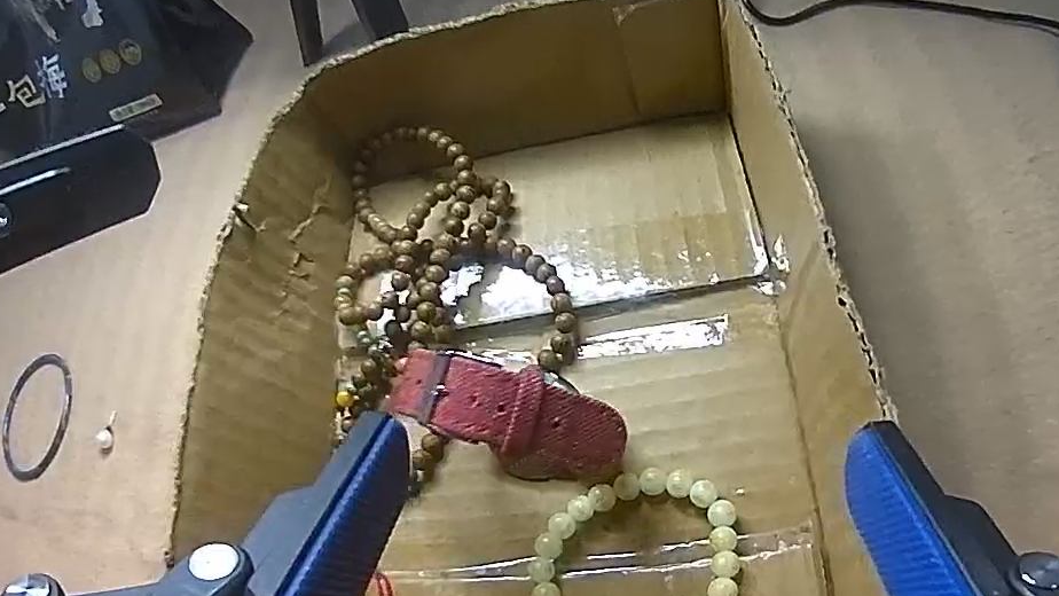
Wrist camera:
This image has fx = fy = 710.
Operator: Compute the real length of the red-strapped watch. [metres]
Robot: Approximately 0.063 m.
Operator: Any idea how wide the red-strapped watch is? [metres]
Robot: Approximately 0.022 m.
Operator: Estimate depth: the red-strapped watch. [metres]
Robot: Approximately 0.164 m.
